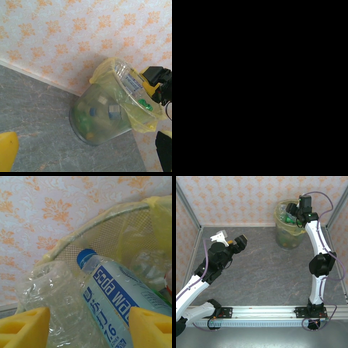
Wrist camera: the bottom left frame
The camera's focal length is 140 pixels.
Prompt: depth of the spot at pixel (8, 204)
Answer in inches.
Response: About 9.4 inches.

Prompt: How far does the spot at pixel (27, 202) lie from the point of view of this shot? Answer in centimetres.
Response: About 23.5 centimetres.

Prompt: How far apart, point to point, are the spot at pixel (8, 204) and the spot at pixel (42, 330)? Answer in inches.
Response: About 9.2 inches.

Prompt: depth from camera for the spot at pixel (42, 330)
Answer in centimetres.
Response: About 8.1 centimetres.

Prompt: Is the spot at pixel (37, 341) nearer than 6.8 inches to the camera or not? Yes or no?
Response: Yes.

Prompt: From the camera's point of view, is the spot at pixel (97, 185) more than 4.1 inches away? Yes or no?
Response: Yes.

